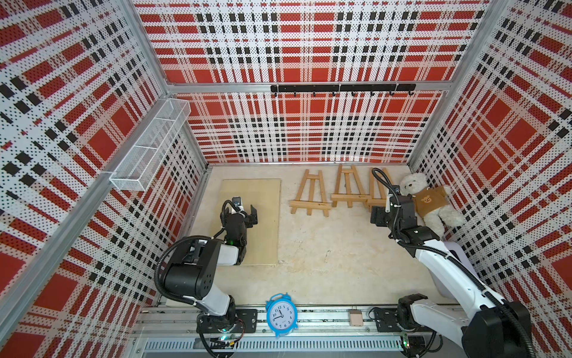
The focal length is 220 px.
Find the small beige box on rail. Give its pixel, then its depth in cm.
(355, 316), 74.8 cm
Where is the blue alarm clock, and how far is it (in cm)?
(281, 310), 75.0 cm
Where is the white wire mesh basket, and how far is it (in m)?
(137, 167), 0.707 m
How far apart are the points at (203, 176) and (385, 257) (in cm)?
102.2
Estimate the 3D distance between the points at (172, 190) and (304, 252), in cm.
64.9
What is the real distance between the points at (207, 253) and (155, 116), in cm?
60.5
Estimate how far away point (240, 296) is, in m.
0.805
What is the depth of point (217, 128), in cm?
109.4
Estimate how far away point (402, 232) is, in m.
0.613
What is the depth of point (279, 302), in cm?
75.6
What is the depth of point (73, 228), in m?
0.513
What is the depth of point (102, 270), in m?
0.626
